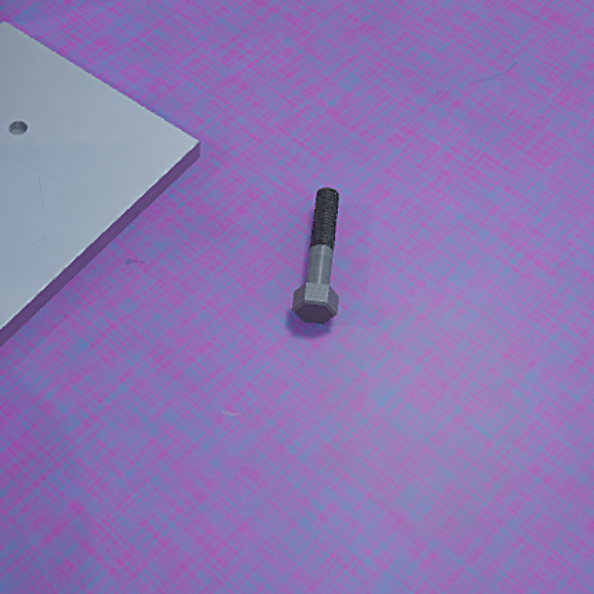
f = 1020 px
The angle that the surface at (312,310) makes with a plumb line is 1°.
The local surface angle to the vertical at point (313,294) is 88°.
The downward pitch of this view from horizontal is 57°.
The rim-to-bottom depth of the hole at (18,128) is 0.003 metres.
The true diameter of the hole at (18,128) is 0.007 metres.
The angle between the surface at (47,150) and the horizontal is 0°.
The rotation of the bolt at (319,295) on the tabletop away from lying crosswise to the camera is 84°.
